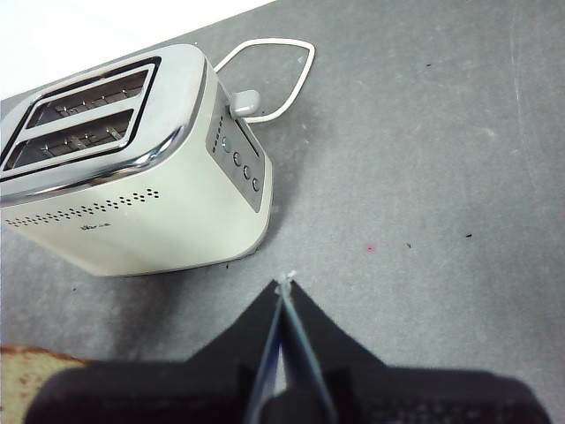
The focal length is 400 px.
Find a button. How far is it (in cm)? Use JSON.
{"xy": [226, 145], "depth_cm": 35.8}
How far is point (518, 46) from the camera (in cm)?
46.6
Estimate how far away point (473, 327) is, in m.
0.326
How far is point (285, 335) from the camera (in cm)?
11.3
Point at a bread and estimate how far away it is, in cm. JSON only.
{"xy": [28, 366], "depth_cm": 22.9}
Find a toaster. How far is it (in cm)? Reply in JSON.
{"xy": [136, 168], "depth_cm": 30.1}
